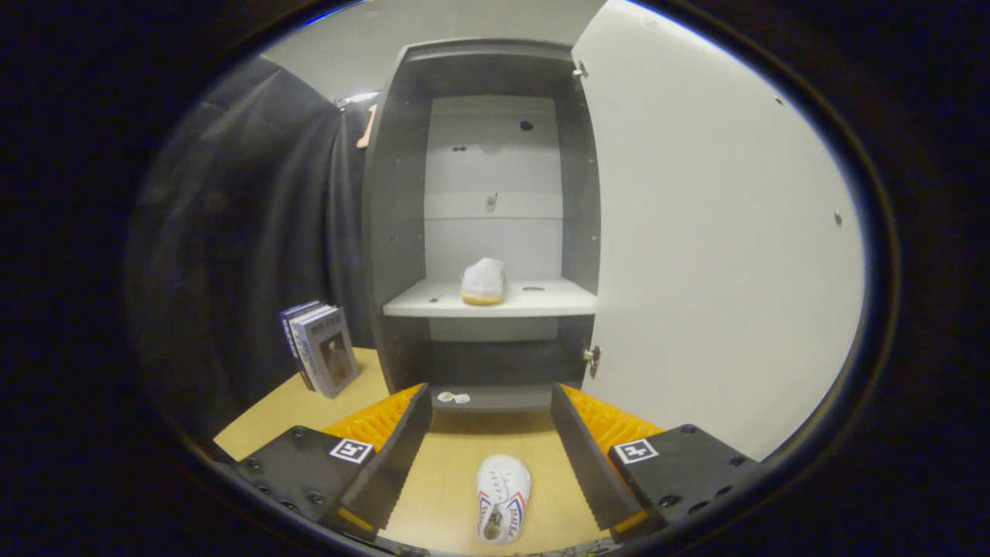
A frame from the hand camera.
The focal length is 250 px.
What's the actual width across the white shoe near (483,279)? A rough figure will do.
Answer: About 6 centimeters, judging by the image.
